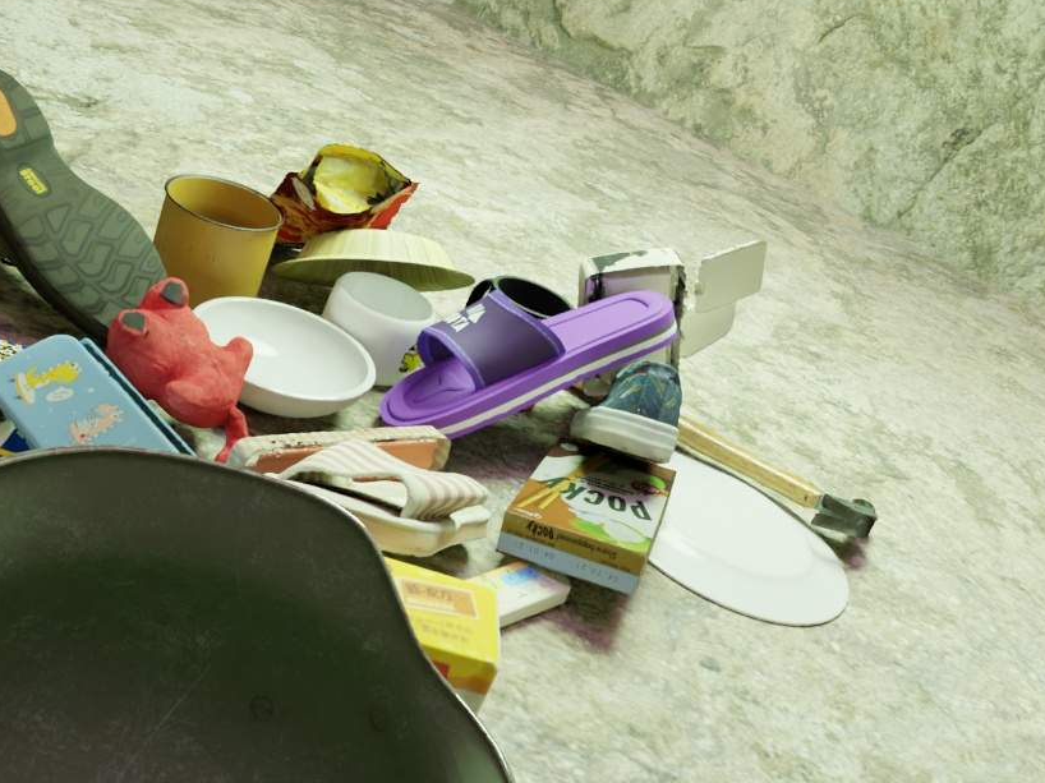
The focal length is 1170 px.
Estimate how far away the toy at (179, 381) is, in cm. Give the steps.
Edges: (117, 315), (247, 435)
True size across the view ≈ 12.5 cm
Size in pixels = √((247 − 117)² + (435 − 315)²) = 177 px
Depth = focal length × true size ÷ size in pixels = 1170 × 12.5 ÷ 177 = 82.6 cm
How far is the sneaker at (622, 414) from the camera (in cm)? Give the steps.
Edges: (572, 418), (679, 418)
True size across the view ≈ 9.0 cm
Size in pixels = 679 − 572 = 107 px
Depth = focal length × true size ÷ size in pixels = 1170 × 9.0 ÷ 107 = 98.4 cm
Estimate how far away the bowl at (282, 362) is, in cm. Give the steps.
Edges: (193, 311), (375, 366)
True size across the view ≈ 14.8 cm
Size in pixels = √((375 − 193)² + (366 − 311)²) = 190 px
Depth = focal length × true size ÷ size in pixels = 1170 × 14.8 ÷ 190 = 91.1 cm
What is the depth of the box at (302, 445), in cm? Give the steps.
Edges: (231, 451), (450, 448)
True size across the view ≈ 15.4 cm
Size in pixels = √((450 − 231)² + (451 − 448)²) = 219 px
Depth = focal length × true size ÷ size in pixels = 1170 × 15.4 ÷ 219 = 82.3 cm
